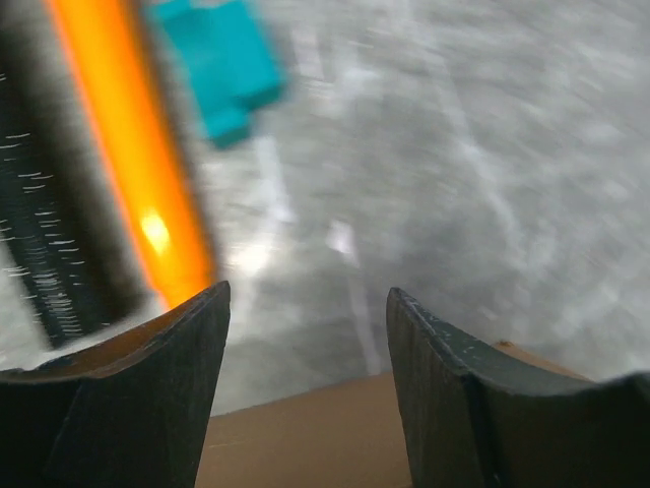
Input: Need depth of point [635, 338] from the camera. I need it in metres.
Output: 0.220
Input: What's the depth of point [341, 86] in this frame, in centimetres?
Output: 22.3
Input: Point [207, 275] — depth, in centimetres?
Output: 20.2
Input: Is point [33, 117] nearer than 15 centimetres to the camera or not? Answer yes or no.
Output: No.
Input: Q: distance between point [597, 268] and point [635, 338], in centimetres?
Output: 4.4
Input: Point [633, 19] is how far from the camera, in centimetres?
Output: 22.6
